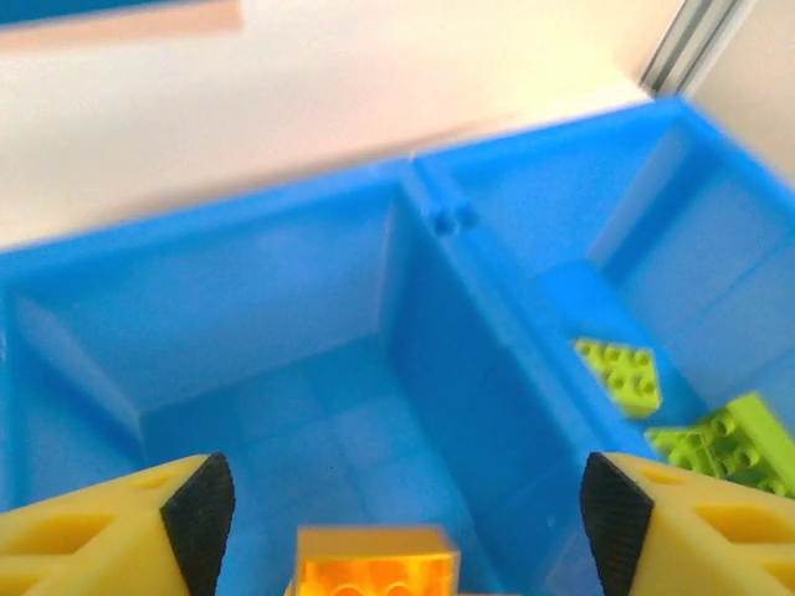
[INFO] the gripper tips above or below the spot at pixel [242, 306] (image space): below
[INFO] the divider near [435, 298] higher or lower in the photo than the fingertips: higher
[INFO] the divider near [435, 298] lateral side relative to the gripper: right
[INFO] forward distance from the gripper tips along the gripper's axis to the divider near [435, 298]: 10cm
